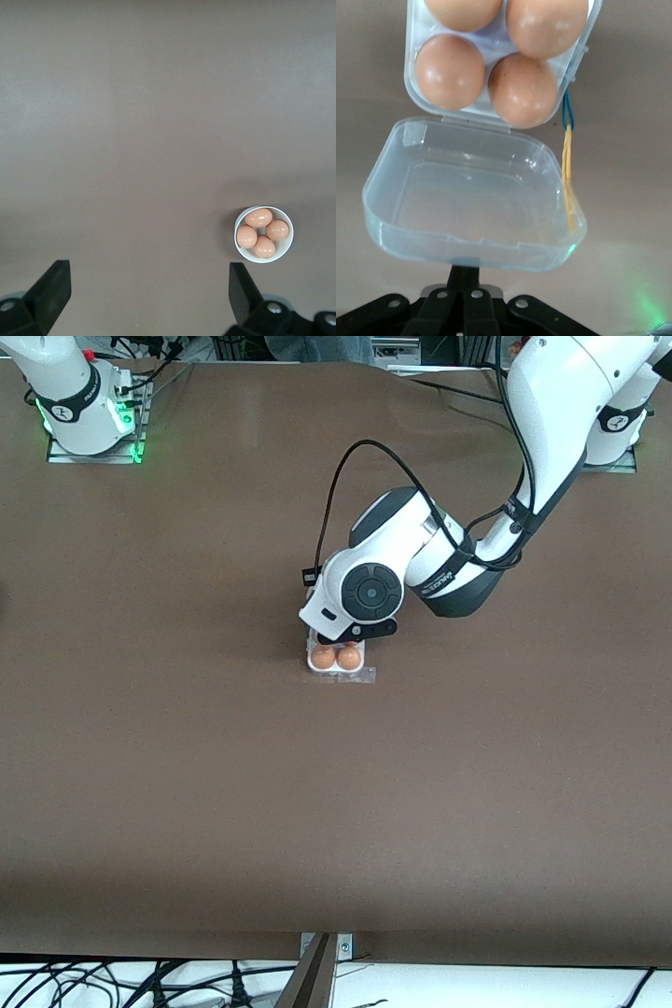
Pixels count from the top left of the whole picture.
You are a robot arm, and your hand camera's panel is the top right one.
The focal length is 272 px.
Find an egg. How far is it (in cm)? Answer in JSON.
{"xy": [451, 71], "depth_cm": 15.1}
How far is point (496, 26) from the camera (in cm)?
15.1
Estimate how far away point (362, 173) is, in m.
0.255
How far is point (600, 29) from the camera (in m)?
0.183
